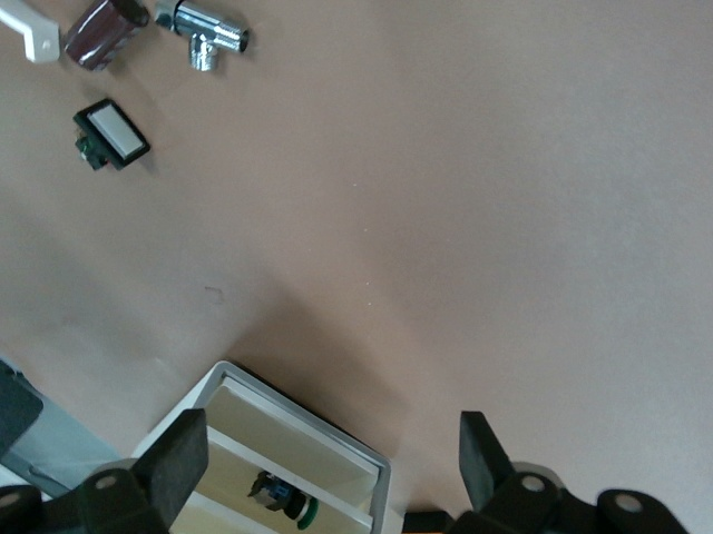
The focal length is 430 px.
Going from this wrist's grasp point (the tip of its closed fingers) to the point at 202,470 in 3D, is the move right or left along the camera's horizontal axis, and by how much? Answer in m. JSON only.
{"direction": "left", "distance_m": 0.044}

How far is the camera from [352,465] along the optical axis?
578 millimetres

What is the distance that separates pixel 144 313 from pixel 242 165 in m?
0.27

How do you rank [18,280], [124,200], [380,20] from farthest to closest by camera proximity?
[18,280], [124,200], [380,20]

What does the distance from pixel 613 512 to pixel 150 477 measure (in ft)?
0.37

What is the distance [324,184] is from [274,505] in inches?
14.93

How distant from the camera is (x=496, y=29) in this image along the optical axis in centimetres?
25.7

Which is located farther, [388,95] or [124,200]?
[124,200]

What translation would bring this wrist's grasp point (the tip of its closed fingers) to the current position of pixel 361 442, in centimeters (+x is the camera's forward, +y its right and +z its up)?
(42.4, 1.2, -17.1)

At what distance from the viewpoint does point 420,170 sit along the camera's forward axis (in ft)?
1.06

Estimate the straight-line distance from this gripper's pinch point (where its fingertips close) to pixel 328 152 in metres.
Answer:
0.23

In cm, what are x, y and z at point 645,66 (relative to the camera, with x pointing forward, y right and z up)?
(25.0, 16.7, 12.0)

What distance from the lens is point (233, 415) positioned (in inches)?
20.62

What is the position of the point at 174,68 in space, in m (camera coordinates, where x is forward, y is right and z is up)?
(0.322, -0.140, 0.153)

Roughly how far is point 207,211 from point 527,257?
0.28 metres

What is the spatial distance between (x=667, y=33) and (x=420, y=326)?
286mm

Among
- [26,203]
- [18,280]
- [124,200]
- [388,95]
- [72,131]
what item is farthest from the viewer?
[18,280]

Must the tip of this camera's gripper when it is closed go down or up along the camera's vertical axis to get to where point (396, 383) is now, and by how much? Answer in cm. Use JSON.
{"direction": "down", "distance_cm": 6.4}

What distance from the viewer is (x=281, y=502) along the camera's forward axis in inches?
19.35

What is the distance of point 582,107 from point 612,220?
8.9 centimetres

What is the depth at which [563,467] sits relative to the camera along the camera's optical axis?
51.0 cm

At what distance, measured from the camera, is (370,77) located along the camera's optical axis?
292mm

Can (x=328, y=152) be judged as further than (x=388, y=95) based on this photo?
Yes

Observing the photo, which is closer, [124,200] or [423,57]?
[423,57]

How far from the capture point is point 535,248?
0.34 metres

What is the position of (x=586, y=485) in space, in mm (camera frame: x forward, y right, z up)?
(521, 276, -261)

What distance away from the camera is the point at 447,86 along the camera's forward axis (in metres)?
0.28
